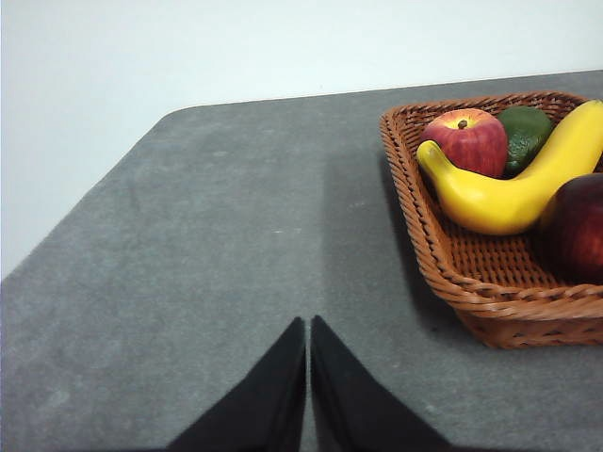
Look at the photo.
[INFO] TCP line-up move for the dark green avocado-like fruit: Right: 7.1 inches, then up: 0.6 inches.
[INFO] the yellow banana side-to-side offset from the jaws: Right: 5.6 inches.
[INFO] fingertip-to-red apple displacement: Right: 4.7 inches, then up: 0.7 inches, then forward: 8.7 inches.
